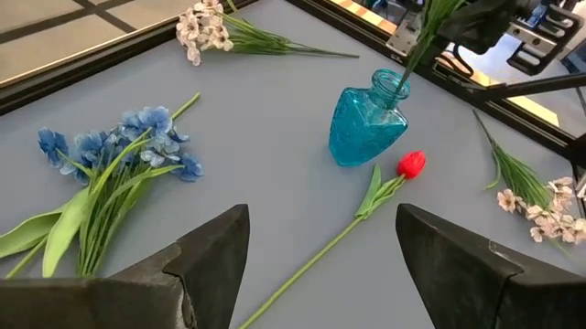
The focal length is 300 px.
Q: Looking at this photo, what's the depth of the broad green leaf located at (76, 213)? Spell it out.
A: Twenty-five centimetres.
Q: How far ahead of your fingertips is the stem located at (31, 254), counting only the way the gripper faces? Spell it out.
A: Ten centimetres.
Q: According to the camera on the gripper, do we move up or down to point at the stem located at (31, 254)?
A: Down.
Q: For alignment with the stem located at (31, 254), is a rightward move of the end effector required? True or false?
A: False.
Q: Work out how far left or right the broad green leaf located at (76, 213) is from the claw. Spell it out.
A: Left twenty centimetres.
